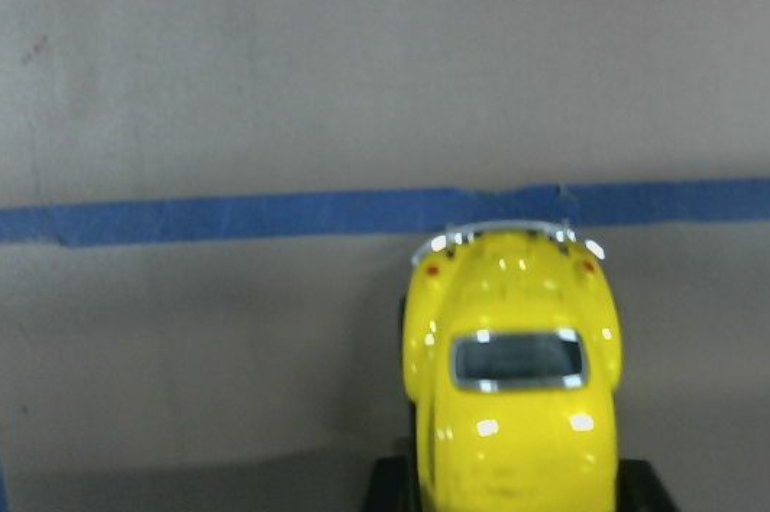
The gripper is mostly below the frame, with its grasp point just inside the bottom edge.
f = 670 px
Q: Tell me the end-effector-frame translation to the yellow beetle car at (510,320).
(1) left 0 cm, then down 5 cm, then back 2 cm
(2) left 0 cm, then up 5 cm, then back 2 cm
A: (2) left 0 cm, then up 5 cm, then back 2 cm
